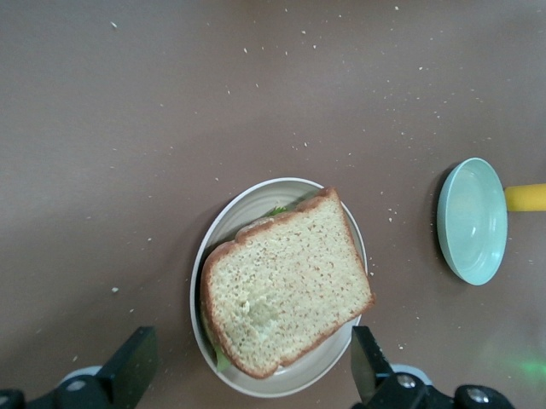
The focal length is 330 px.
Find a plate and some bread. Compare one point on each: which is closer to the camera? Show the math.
Plate: at (473, 215), depth ~ 53.8 cm
Bread: at (281, 285), depth ~ 26.2 cm
Comparison: 26.2 < 53.8
Closer: bread
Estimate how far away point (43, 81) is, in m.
0.225
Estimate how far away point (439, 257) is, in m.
0.493
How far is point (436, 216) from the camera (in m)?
0.490
